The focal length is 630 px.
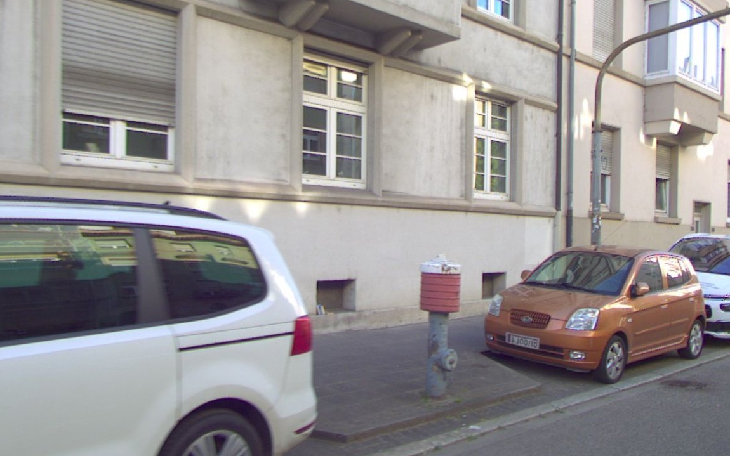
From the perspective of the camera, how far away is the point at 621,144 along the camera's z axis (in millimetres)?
15724

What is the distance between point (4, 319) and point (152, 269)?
2.41ft

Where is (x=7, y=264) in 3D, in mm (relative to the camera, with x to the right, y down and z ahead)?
(-1557, 153, 2672)

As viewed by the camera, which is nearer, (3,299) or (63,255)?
(3,299)

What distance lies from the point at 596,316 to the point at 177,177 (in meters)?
5.04

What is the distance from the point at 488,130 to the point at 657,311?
198 inches

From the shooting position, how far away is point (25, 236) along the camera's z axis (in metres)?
2.79

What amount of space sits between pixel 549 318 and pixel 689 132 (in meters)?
12.9

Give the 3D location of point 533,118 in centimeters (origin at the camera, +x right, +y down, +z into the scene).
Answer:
(331, -206, 1266)

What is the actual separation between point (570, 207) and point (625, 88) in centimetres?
388

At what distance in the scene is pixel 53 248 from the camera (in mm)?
2852

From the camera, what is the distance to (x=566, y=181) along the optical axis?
13.5 m

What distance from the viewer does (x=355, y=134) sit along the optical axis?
392 inches

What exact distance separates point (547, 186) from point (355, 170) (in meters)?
4.89

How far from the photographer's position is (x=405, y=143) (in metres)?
10.2

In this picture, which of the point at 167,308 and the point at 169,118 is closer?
the point at 167,308

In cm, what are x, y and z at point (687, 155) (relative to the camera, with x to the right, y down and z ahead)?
(892, -193, 1798)

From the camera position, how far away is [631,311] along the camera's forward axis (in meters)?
7.45

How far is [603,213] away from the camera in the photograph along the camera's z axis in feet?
45.0

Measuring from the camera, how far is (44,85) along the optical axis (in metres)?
6.36

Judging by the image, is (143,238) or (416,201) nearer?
(143,238)

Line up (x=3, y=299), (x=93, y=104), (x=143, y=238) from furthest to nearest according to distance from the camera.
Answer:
(x=93, y=104) > (x=143, y=238) > (x=3, y=299)

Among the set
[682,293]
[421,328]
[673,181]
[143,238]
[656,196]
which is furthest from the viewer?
[673,181]
